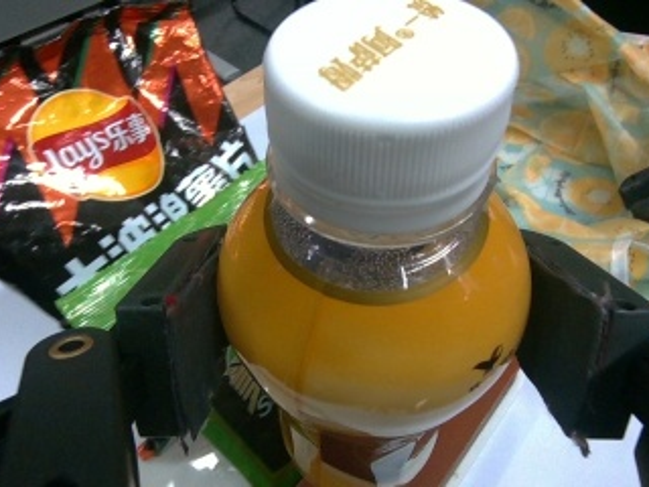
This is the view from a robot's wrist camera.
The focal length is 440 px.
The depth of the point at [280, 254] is 3 inches.
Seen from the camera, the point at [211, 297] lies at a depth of 3 inches.
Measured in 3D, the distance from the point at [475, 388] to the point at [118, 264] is 6 inches.
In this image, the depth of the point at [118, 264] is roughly 7 inches.
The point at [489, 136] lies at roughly 2 inches from the camera.
